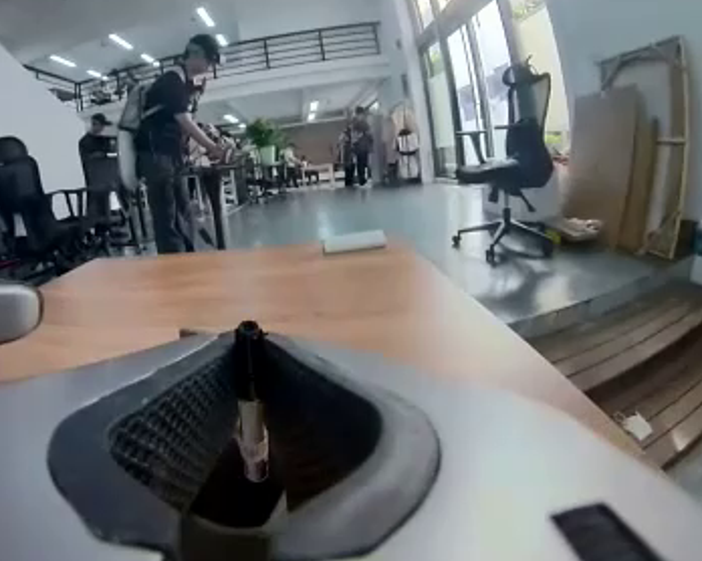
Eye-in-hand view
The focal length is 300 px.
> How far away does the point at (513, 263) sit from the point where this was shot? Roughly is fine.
approximately 1.8 m
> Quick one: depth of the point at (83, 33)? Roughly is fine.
approximately 3.2 m
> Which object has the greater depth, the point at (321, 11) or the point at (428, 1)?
the point at (321, 11)
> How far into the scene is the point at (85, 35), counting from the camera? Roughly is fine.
approximately 3.3 m
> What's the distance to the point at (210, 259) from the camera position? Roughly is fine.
approximately 0.8 m
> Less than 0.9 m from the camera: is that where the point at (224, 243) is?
no
